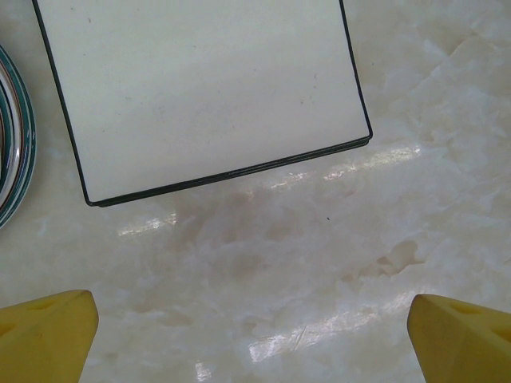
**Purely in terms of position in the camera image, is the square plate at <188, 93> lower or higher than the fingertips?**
higher

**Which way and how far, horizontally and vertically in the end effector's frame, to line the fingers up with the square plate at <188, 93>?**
4.6 cm to the left, 3.8 cm up

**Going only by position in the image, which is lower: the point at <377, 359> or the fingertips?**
the point at <377, 359>

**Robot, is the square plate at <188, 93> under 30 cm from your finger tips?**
yes

